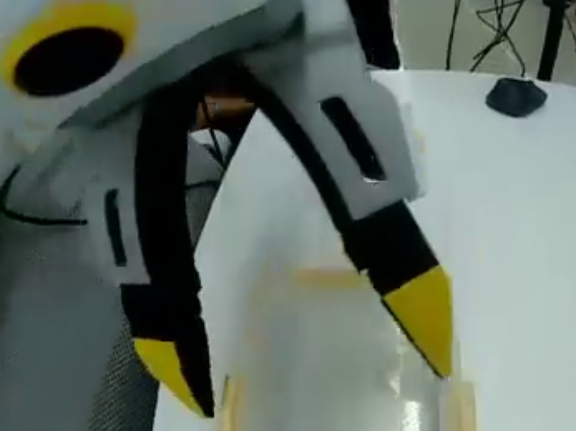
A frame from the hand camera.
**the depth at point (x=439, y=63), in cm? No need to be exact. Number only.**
193

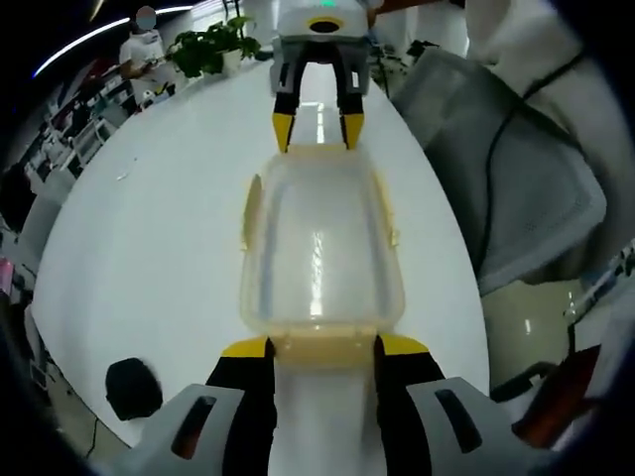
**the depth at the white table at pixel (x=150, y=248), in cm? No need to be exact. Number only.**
20

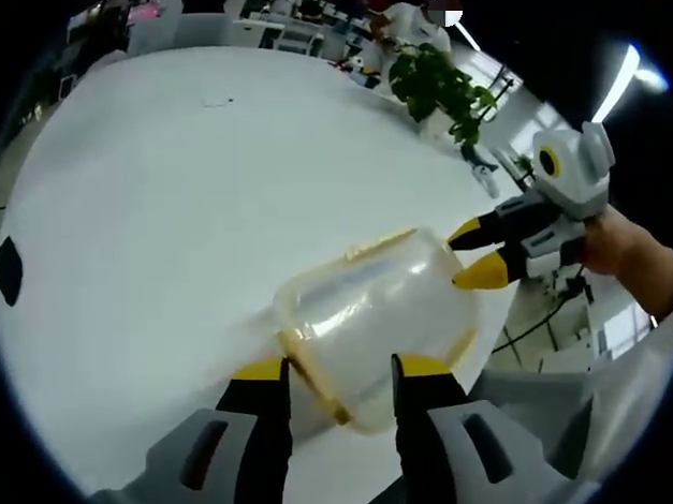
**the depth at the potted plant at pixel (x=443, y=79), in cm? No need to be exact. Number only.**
44

